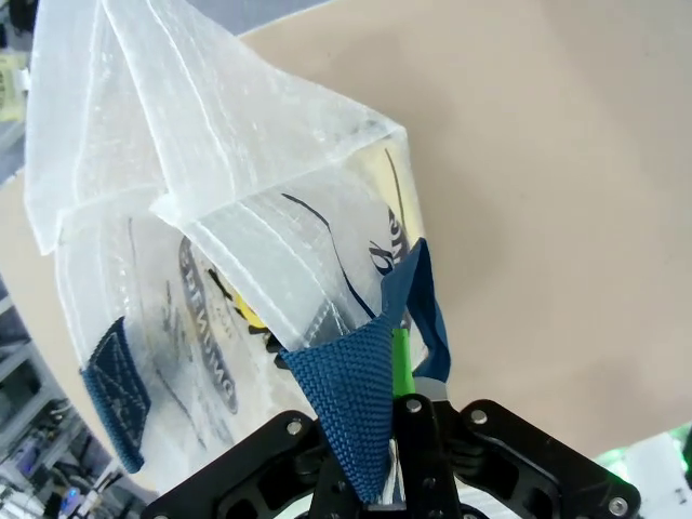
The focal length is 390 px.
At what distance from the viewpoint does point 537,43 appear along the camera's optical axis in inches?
10.75

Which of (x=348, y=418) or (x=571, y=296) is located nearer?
(x=348, y=418)

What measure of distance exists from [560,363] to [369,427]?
0.36 metres

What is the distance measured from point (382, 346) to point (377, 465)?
1.24 inches

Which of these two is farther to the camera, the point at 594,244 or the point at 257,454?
the point at 594,244

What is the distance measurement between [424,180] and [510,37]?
0.507 ft

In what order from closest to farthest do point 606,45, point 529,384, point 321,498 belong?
point 321,498 < point 606,45 < point 529,384

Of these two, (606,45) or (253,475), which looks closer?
(253,475)

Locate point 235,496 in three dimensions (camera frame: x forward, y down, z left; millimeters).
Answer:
(79, 53, 24)

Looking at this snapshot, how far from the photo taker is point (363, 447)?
0.283 ft

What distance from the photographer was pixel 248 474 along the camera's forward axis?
0.08 meters

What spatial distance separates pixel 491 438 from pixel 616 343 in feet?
1.17

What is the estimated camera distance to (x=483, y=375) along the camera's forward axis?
0.39m

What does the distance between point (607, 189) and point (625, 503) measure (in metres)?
0.33

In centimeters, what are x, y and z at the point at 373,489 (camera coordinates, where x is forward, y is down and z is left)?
(7.9, 4.9, -0.8)

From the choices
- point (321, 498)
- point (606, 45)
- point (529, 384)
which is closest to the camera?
point (321, 498)

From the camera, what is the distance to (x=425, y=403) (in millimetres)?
103

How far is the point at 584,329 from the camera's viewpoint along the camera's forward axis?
1.133 feet

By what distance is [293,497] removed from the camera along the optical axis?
99 mm

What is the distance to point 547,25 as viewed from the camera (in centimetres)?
26.5

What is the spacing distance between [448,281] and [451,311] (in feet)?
0.10

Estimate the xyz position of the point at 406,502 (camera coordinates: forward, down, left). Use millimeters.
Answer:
(73, 49, -14)

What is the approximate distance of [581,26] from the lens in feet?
0.84
